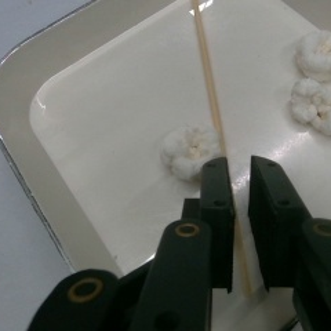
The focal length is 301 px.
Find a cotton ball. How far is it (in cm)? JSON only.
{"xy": [189, 151], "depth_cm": 11.5}
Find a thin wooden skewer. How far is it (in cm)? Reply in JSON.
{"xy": [210, 83], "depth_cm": 13.6}
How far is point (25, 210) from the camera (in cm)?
12.1
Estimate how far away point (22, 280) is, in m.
0.111
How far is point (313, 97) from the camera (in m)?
0.118
